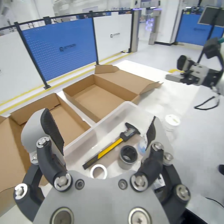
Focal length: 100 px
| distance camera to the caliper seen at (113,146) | 35 cm |
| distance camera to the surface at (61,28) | 185 cm |
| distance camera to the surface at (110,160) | 33 cm |
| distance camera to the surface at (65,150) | 25 cm |
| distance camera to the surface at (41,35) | 165 cm |
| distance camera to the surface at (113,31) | 287 cm |
